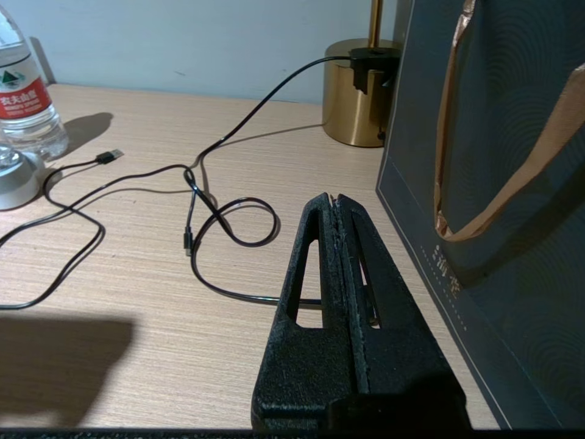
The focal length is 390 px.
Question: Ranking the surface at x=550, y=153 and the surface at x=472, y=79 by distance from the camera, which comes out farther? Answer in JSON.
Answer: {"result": "surface at x=472, y=79"}

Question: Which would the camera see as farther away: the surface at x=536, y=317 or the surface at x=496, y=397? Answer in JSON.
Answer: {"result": "surface at x=496, y=397"}

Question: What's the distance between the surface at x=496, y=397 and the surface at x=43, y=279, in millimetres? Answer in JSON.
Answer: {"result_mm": 376}

